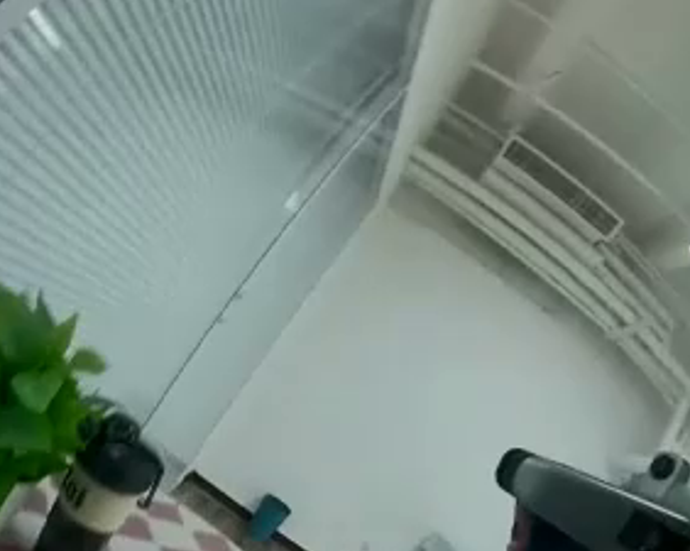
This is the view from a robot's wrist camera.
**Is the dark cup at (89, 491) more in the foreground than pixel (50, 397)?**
No.

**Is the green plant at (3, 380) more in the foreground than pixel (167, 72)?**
Yes.

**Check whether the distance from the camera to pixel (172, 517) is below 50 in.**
Yes.

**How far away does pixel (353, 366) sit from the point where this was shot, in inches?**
100 in.

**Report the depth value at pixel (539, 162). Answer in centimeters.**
222 cm.

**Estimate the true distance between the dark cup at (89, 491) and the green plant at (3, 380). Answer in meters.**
0.14 m.

